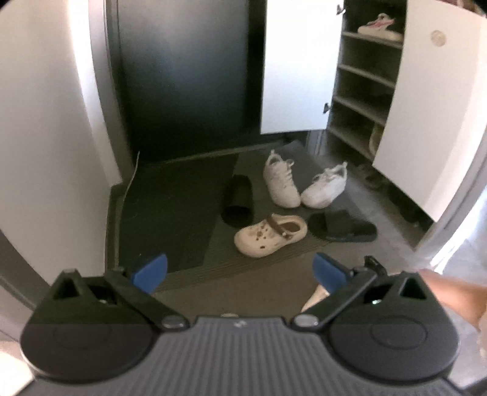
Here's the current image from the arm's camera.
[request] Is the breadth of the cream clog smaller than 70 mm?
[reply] No
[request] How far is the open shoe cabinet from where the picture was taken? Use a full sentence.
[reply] The camera is separated from the open shoe cabinet by 959 mm.
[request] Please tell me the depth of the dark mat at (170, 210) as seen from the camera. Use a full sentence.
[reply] The distance between the lens and the dark mat is 861 mm.
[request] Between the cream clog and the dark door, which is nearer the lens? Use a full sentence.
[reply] In the comparison between the dark door and the cream clog, the closer to the camera is the cream clog.
